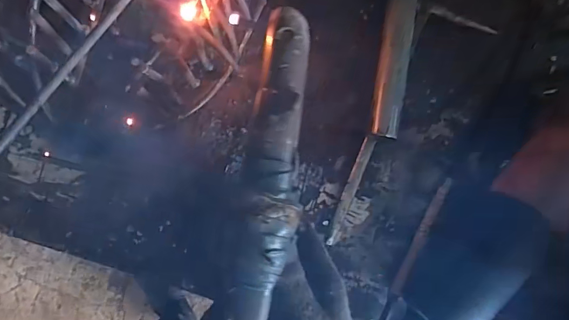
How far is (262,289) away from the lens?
21.2cm

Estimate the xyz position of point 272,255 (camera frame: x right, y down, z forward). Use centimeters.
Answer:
(-0.7, 4.8, 20.9)

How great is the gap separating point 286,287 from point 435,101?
21.4cm

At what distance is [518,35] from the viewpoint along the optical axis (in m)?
0.362

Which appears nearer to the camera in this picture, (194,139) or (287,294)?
(287,294)

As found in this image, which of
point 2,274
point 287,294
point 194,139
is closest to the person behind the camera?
point 287,294

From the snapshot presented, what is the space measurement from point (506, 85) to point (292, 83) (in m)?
0.221

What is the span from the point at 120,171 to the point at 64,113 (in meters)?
0.063

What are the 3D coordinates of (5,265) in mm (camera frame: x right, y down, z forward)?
(-787, 298, 1148)

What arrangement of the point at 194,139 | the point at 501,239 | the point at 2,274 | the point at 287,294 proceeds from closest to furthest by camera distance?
the point at 287,294 < the point at 501,239 < the point at 194,139 < the point at 2,274

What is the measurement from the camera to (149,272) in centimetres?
32.3

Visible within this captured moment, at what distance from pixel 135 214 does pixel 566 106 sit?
0.334m

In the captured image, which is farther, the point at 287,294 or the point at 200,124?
the point at 200,124

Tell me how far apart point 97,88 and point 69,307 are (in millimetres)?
1057

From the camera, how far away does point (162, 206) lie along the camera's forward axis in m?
0.333

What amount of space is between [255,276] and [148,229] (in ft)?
0.497

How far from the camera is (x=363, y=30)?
36.5cm

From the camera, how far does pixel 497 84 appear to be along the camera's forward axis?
36.6 cm

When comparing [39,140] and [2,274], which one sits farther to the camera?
[2,274]

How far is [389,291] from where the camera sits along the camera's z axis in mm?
336

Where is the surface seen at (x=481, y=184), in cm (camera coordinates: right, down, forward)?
(15.8, 2.0, 34.3)

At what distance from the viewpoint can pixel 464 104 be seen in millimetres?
366

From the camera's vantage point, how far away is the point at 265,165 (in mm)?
209
